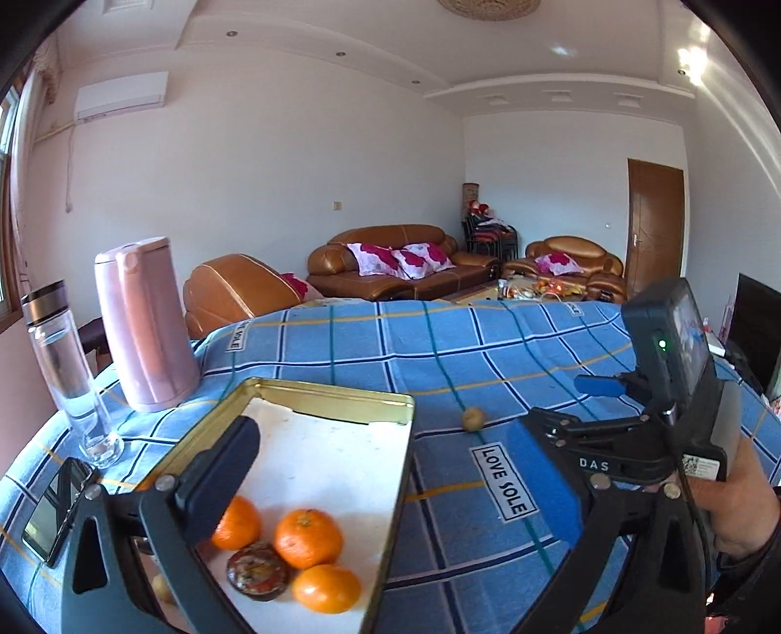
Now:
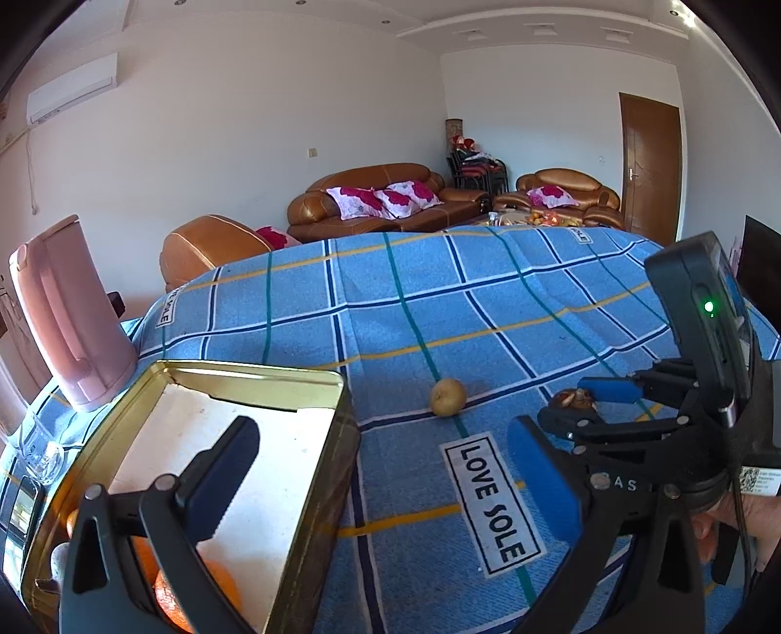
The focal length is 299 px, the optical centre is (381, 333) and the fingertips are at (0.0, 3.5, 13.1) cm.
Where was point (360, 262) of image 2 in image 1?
[405, 323]
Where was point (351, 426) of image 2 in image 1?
[414, 431]
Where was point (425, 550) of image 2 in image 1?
[464, 507]
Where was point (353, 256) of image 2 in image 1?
[399, 318]
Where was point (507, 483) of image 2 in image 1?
[512, 470]
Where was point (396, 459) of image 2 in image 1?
[440, 455]
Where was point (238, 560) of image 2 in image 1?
[334, 519]
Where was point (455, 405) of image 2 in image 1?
[478, 423]
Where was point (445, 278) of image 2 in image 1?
[468, 340]
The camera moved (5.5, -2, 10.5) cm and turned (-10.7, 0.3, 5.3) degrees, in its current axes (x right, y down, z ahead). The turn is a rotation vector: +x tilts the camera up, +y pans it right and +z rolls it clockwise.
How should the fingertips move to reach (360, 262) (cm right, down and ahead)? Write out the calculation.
Match in image 1: (405, 323)
Lens distortion: small
Without the rotation = (405, 323) rotated by (10.7, -0.3, -5.3) degrees = (400, 264)
Parallax in x = 400 - 360 = 40 px
Pixels from centre = 400 - 381 = 19 px
Depth = (focal length * move right - pixels from centre * move ahead) / parallax = (299 * 5.5 - 19 * 10.5) / 40 = (1644.5 - 199.5) / 40 = 1445 / 40 = 36.1 cm
Right of the camera: about -2.6 cm
Down from the camera: about -8.7 cm
From the fingertips = (right, down, depth) - fingertips = (-2.6, -8.7, 36.1) - (0.0, 3.5, 13.1) = (-2.6, -12.2, 23.0) cm
Between the fingers? no
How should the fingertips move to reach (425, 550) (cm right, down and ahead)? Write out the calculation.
Match in image 1: (464, 507)
Lens distortion: too large to triangulate
Depth by eye: about 12.6 cm
Right of the camera: about 2.3 cm
Down from the camera: about 11.5 cm
From the fingertips = (right, down, depth) - fingertips = (2.3, 11.5, 12.6) - (0.0, 3.5, 13.1) = (2.3, 8.0, -0.5) cm
Between the fingers? no
